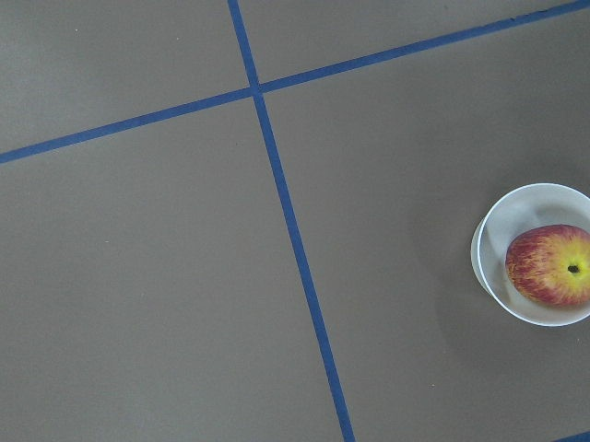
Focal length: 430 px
**Locate a bowl with one point.**
(525,208)

**Please determine whether the apple is closer to the camera than point (337,234).**
Yes

**What's the as-the-crow-flies distance from point (47,327) to point (537,208) in mm?**
473

